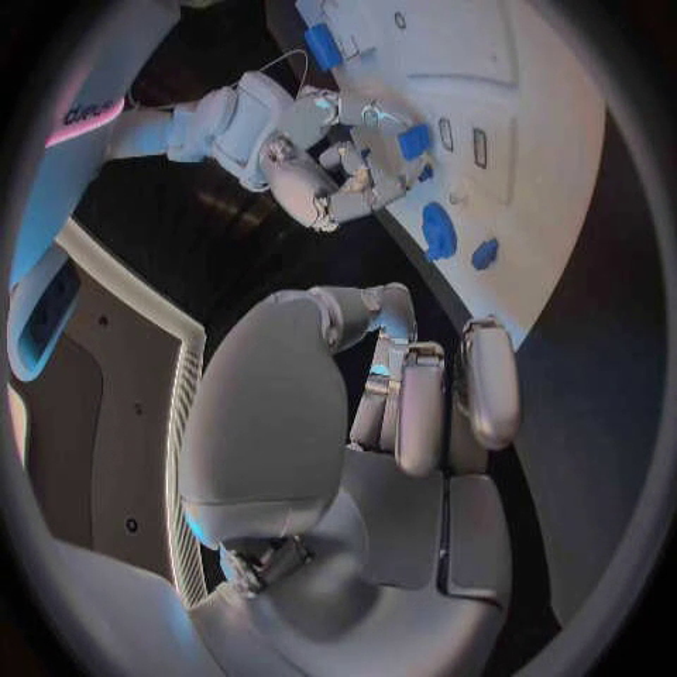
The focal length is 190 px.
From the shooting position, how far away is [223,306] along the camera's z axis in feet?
4.941

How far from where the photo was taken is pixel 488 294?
17.0 cm

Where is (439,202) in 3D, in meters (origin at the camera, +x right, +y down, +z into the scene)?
(0.116, -0.128, 0.184)

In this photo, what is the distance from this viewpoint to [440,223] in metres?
0.184

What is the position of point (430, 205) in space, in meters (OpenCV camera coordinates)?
(0.111, -0.131, 0.195)

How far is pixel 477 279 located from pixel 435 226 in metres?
0.070

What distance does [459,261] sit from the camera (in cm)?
20.3

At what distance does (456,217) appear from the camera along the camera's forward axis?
16.6cm

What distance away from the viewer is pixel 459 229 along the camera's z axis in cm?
17.2

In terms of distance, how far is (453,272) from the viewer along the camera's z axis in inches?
8.97

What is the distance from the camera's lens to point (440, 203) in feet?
0.600

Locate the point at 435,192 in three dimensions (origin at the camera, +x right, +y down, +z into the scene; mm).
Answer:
(111, -137, 181)

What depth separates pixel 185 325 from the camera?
143.9 centimetres
